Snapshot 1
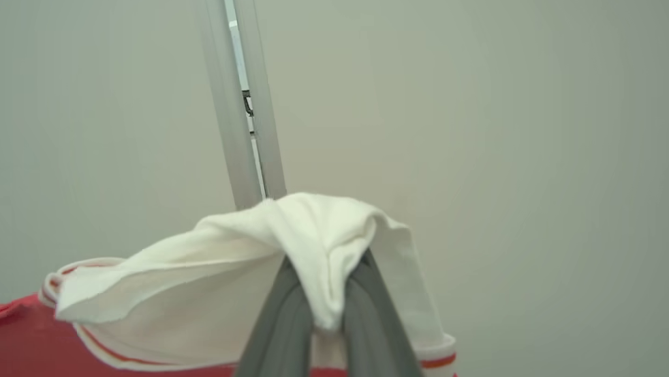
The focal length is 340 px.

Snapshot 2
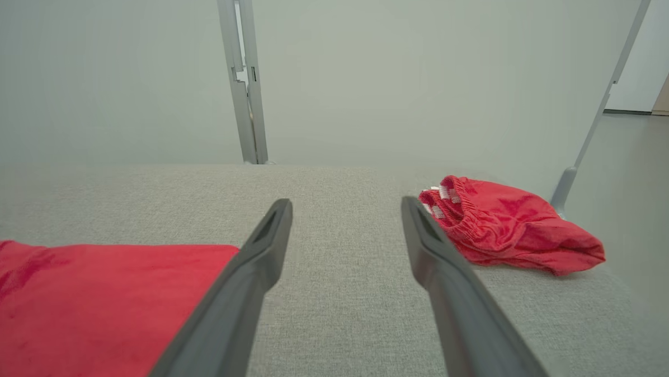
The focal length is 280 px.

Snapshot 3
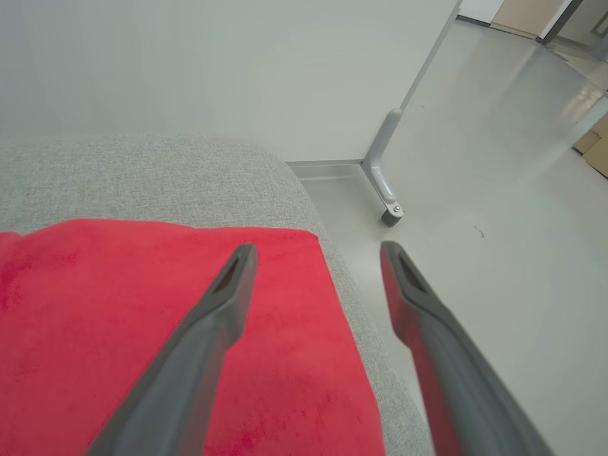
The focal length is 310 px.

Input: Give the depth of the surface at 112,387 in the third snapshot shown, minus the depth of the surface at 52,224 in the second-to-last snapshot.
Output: -215 millimeters
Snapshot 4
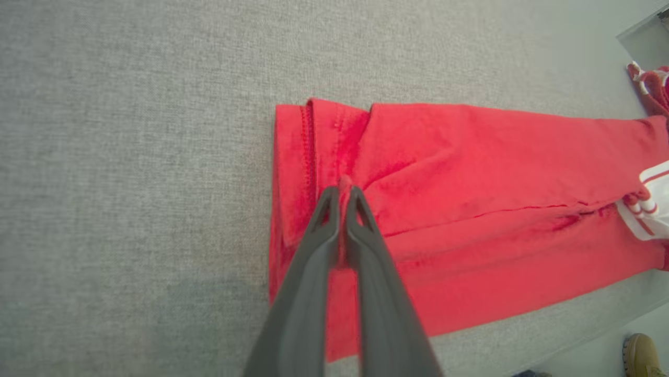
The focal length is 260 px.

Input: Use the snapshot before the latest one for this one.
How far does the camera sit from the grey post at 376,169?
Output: 825 millimeters
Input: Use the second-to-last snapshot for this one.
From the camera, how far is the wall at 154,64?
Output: 484 millimeters
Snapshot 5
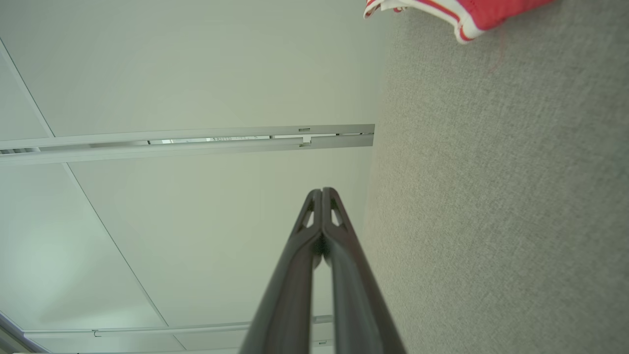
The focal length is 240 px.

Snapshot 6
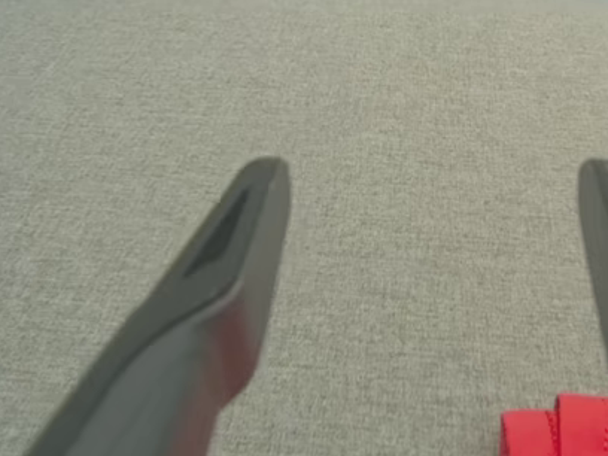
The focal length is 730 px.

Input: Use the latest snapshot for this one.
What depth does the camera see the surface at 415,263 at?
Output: 253 millimeters
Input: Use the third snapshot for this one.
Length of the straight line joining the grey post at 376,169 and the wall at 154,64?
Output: 556 millimeters
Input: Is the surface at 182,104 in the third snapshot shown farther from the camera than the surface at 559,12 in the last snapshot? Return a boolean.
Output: true
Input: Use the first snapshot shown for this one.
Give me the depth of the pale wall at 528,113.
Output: 400 millimeters
